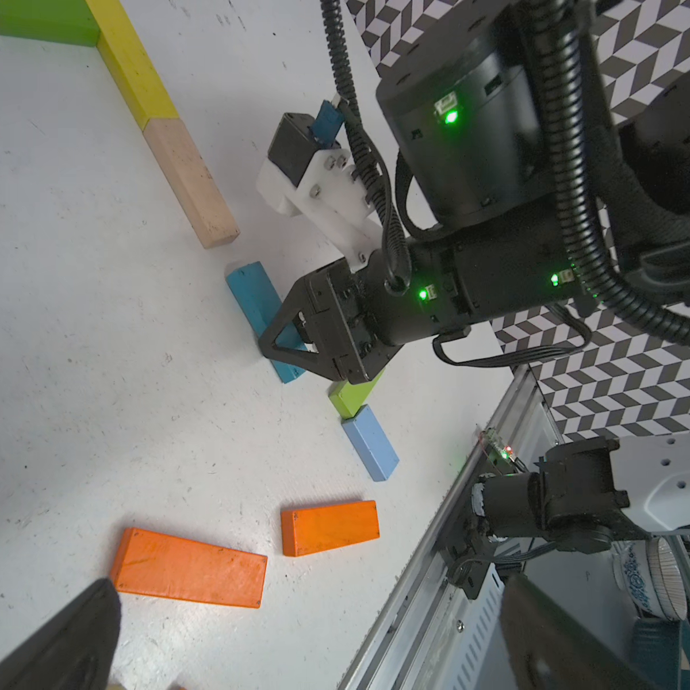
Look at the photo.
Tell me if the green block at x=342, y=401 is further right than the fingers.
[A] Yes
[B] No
[A] Yes
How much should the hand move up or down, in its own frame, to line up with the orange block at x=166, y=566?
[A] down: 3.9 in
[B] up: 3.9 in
[A] down: 3.9 in
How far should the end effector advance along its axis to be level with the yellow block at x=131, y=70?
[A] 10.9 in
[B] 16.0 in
[A] 10.9 in
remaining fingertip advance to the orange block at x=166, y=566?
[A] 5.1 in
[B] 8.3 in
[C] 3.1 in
[C] 3.1 in
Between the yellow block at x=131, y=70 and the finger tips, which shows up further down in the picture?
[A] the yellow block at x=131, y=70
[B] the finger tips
[B] the finger tips
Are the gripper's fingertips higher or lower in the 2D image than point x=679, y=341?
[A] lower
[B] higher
[A] lower
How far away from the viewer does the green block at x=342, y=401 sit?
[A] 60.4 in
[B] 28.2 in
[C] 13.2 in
[C] 13.2 in
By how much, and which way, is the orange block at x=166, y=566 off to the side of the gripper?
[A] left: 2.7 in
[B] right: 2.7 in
[A] left: 2.7 in
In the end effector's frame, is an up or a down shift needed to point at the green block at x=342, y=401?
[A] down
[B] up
[A] down
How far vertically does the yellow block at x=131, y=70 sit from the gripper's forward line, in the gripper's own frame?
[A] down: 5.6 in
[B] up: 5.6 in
[B] up: 5.6 in
